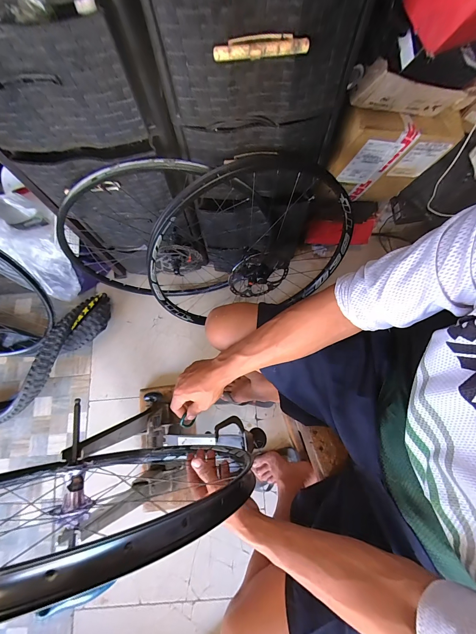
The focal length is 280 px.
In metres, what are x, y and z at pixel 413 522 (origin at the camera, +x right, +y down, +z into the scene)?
(0.242, 0.284, 0.383)

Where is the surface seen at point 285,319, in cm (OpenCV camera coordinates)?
(7.5, 0.3, 43.5)

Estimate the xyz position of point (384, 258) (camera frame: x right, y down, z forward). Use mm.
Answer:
(183, -73, 347)

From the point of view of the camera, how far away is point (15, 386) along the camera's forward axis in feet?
3.398

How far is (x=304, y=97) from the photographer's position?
0.500m

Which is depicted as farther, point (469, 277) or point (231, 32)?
point (231, 32)

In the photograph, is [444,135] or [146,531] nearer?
[146,531]

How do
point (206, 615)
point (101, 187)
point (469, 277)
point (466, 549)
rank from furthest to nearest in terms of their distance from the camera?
point (206, 615)
point (101, 187)
point (466, 549)
point (469, 277)

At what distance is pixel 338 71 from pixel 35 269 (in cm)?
93.4

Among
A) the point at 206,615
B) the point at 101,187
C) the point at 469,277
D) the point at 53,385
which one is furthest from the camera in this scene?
the point at 53,385

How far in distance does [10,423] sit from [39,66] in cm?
108.7

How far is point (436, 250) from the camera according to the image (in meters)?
0.271

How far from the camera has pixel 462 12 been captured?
44.0cm

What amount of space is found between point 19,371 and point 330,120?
1274 mm

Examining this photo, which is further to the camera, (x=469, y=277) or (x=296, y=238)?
(x=296, y=238)

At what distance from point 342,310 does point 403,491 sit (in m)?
0.268

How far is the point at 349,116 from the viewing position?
60.3 cm

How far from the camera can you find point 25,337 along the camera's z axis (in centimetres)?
103.6

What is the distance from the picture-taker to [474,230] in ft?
0.778

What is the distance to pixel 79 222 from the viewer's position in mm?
811

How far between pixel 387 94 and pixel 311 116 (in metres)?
0.193

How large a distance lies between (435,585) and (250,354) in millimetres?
328

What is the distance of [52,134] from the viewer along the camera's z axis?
51.1cm
